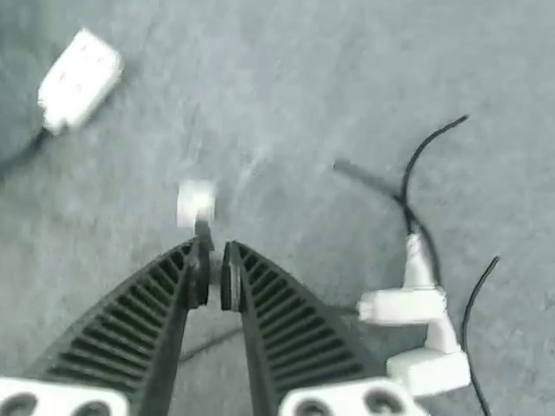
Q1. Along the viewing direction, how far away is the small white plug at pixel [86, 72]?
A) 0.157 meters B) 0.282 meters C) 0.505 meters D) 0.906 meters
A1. B

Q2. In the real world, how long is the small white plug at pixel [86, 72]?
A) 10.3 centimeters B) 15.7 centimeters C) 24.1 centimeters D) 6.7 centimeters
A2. D

